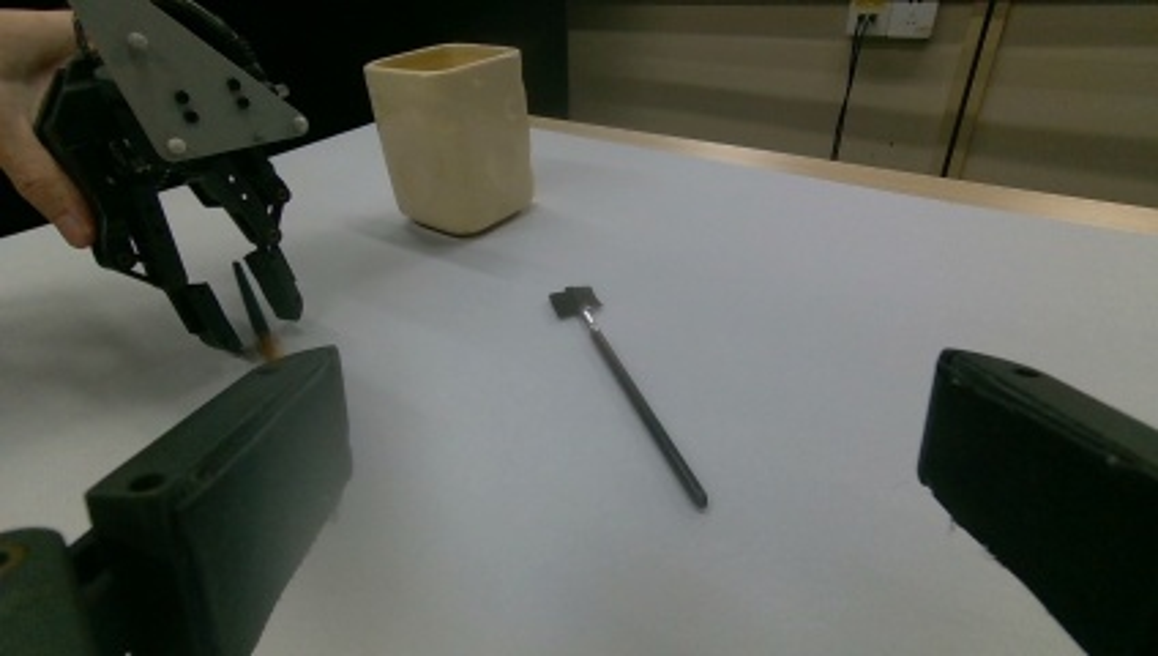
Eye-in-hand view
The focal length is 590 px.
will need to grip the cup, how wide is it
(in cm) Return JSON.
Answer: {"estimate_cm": 10.0}
